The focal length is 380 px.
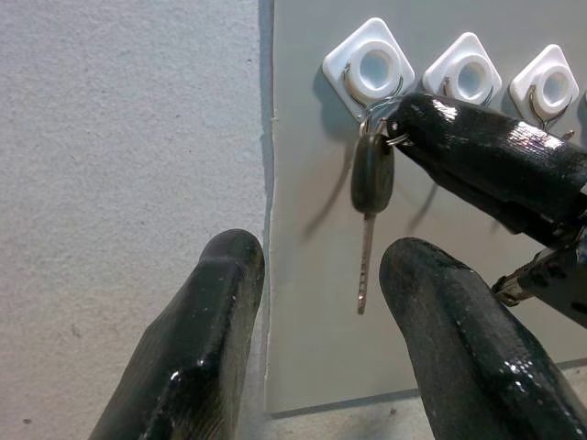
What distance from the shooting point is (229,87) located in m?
0.183

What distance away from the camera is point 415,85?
20.5cm

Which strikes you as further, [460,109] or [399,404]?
[399,404]

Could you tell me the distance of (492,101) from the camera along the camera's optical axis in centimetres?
22.2

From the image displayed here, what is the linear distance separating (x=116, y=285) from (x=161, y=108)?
0.301 ft

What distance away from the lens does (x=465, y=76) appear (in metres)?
0.207

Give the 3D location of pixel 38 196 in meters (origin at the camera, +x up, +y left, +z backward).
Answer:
(0.011, 0.119, -0.170)

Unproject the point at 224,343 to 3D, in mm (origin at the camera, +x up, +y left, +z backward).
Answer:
(-20, 12, -61)

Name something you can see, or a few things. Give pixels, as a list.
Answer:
- thin wire ring [397, 141]

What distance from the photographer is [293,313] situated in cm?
21.9

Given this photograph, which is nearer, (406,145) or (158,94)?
(406,145)

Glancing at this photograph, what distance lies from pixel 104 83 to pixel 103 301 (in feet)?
0.348

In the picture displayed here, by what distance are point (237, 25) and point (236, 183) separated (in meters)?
0.076

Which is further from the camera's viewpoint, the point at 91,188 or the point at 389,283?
the point at 91,188

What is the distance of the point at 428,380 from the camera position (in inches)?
2.97

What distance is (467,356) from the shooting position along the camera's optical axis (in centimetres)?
6.1

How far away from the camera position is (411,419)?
26.7 centimetres

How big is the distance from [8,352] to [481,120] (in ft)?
0.768
